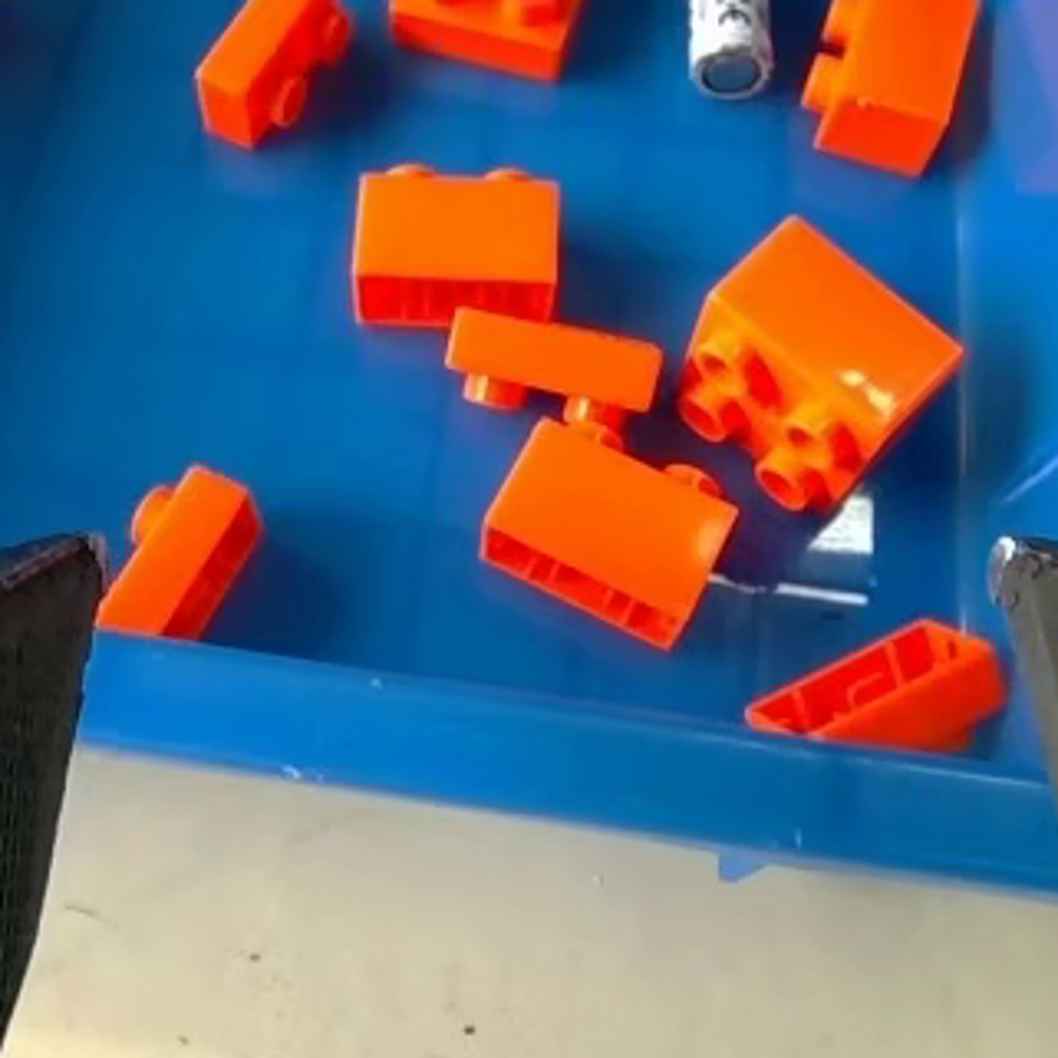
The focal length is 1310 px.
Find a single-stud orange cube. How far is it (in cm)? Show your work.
Location: (291, 28)
Endpoints: (233, 23), (308, 76)
Apparent size = √((308 − 233)² + (76 − 23)²) = 92 px
Real size ≈ 1.5 cm
Depth = focal length × real size / apparent size = 1310 × 1.5 / 92 = 21.4 cm
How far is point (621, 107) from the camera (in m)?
0.217
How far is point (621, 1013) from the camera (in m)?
0.169
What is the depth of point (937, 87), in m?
0.203
